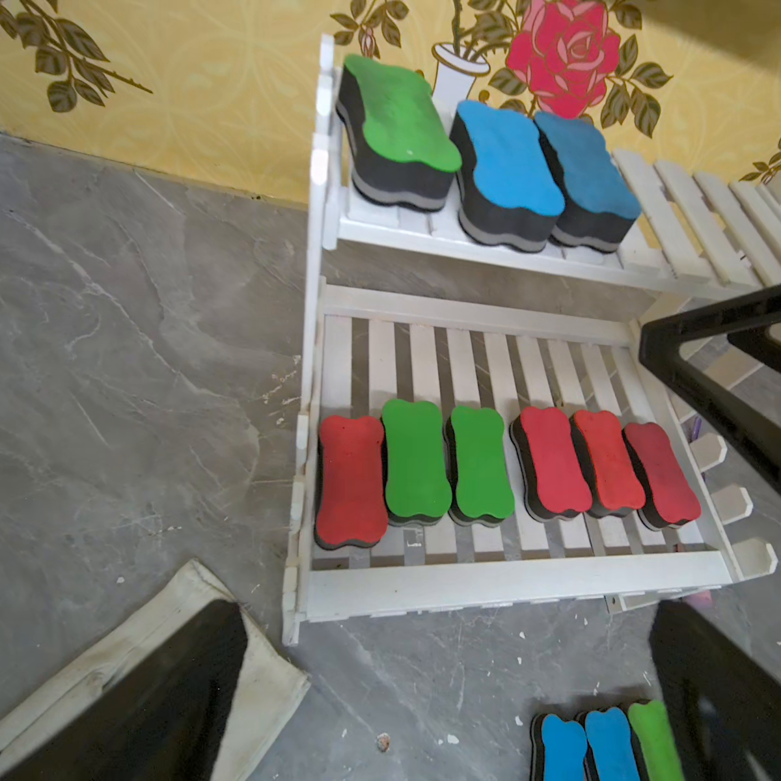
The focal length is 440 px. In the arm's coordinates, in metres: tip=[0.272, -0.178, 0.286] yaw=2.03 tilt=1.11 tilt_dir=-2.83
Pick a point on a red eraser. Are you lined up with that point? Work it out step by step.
Red eraser: at (353, 519)
Going straight down, the gripper lands at: (330, 682)
Offset right in the picture ≈ -0.010 m (as if seen from straight overhead; perspective puts the point's pixel right of the landing spot)
Offset up in the picture ≈ 0.063 m
Picture right, in the arm's axes = (cos(yaw), sin(yaw)) = (cos(2.03), sin(2.03)) = (-0.443, 0.896)
Picture up, in the arm's axes = (-sin(yaw), cos(yaw)) = (-0.896, -0.443)
Move = offset right * picture right + offset up * picture up = -0.010 * (-0.443, 0.896) + 0.063 * (-0.896, -0.443) = (-0.052, -0.037) m
New position = tip + move = (0.272, -0.178) + (-0.052, -0.037) = (0.220, -0.215) m
Distance to move = sqrt((-0.052)^2 + (-0.037)^2) = 0.064 m
Lined up (within 0.02 m)? 0.064 >= 0.02, so no
